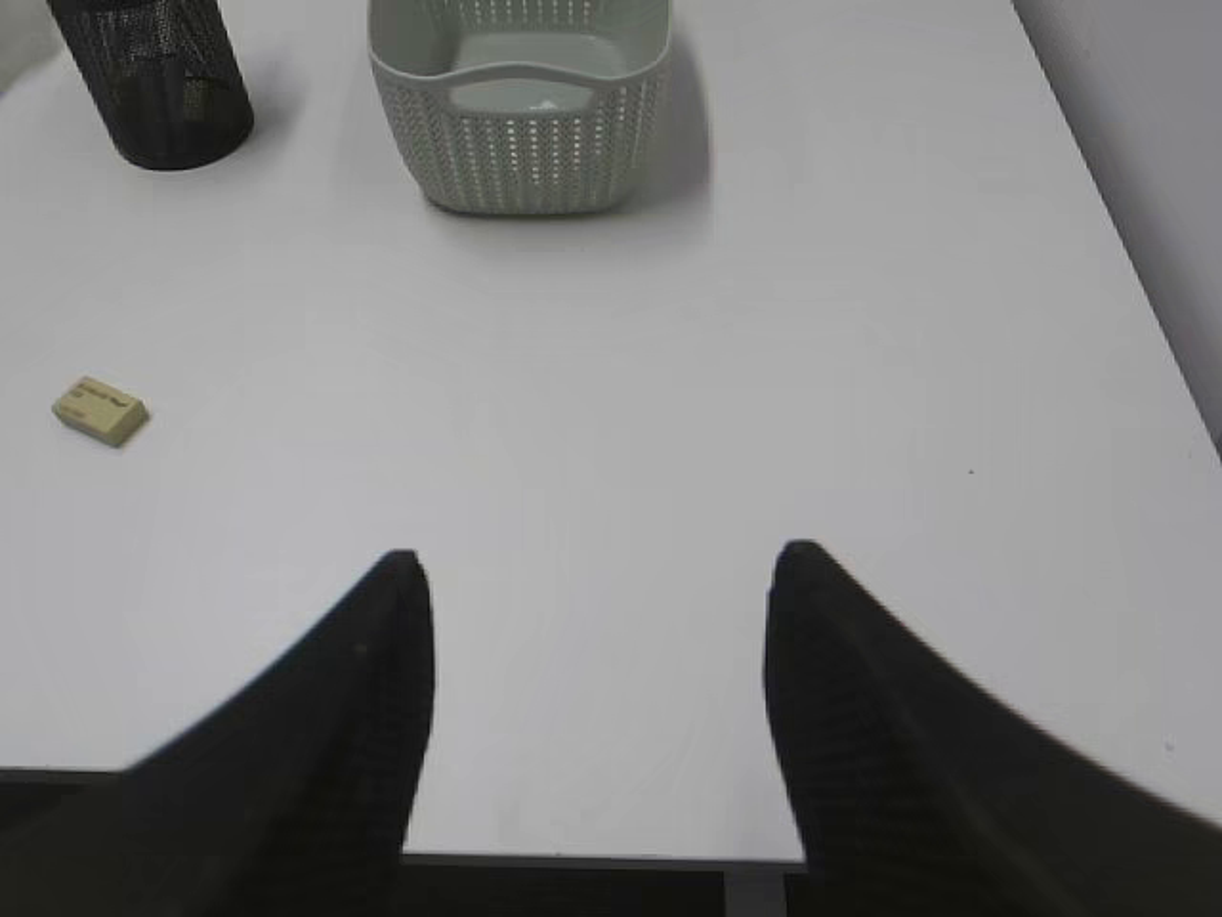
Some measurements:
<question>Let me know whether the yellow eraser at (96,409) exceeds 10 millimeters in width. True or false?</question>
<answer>True.</answer>
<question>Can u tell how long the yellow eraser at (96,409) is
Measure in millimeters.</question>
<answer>About 33 millimeters.</answer>
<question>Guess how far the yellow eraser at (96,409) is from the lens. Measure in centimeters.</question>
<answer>About 39.6 centimeters.</answer>
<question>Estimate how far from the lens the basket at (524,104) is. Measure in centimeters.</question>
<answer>About 45.1 centimeters.</answer>
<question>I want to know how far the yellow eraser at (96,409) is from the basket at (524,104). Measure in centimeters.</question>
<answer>About 23.4 centimeters.</answer>
